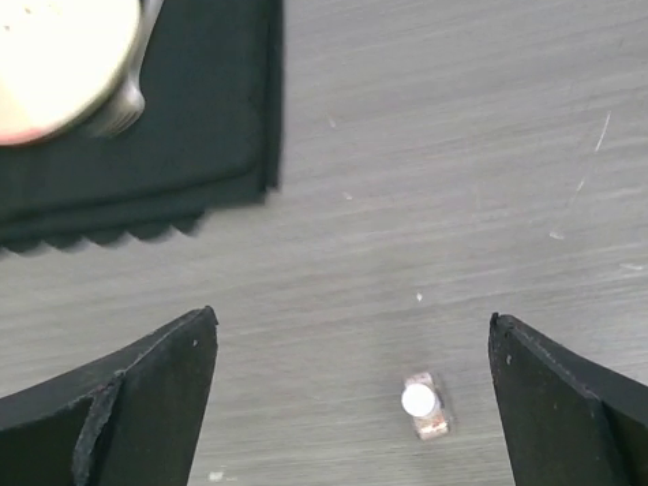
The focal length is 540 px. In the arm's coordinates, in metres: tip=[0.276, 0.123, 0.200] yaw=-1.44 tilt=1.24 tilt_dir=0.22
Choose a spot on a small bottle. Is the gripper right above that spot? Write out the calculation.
Small bottle: at (422, 403)
Going straight down, the gripper lands at: (420, 390)
Offset right in the picture: about 0.000 m
Offset up in the picture: about -0.006 m
Picture right, in the arm's axes = (cos(yaw), sin(yaw)) = (cos(-1.44), sin(-1.44)) = (0.130, -0.991)
Picture up, in the arm's axes = (-sin(yaw), cos(yaw)) = (0.991, 0.130)
Move = offset right * picture right + offset up * picture up = 0.000 * (0.130, -0.991) + (-0.006) * (0.991, 0.130) = (-0.006, -0.001) m
Goal = tip + move = (0.276, 0.123) + (-0.006, -0.001) = (0.270, 0.122) m
Distance to move = sqrt((-0.006)^2 + (-0.001)^2) = 0.006 m
Lined up (within 0.02 m)? 0.006 < 0.02, so yes
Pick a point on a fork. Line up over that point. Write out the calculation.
Fork: at (126, 107)
Going straight down, the gripper lands at: (420, 390)
Offset right in the picture: about -0.239 m
Offset up in the picture: about 0.237 m
Picture right, in the arm's axes = (cos(yaw), sin(yaw)) = (cos(-1.44), sin(-1.44)) = (0.130, -0.991)
Picture up, in the arm's axes = (-sin(yaw), cos(yaw)) = (0.991, 0.130)
Move = offset right * picture right + offset up * picture up = -0.239 * (0.130, -0.991) + 0.237 * (0.991, 0.130) = (0.204, 0.268) m
Goal = tip + move = (0.276, 0.123) + (0.204, 0.268) = (0.480, 0.391) m
Distance to move = sqrt(0.204^2 + 0.268^2) = 0.337 m
Lined up before the move (within 0.02 m)? 0.337 >= 0.02, so no
